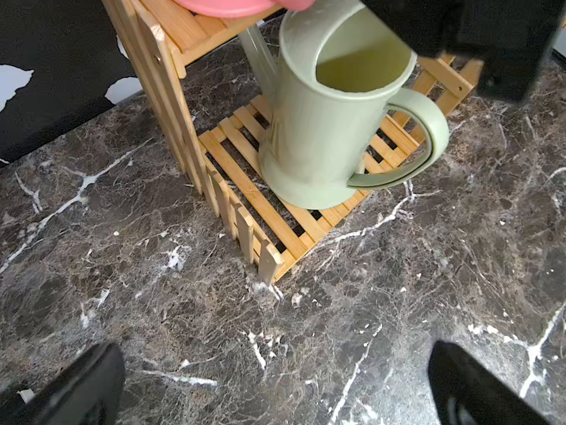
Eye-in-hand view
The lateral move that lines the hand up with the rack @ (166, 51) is 6 centimeters to the left.
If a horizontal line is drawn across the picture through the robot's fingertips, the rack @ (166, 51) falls above it.
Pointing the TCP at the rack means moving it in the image up.
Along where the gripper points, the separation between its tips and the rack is 12 centimeters.
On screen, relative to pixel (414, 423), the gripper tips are higher.
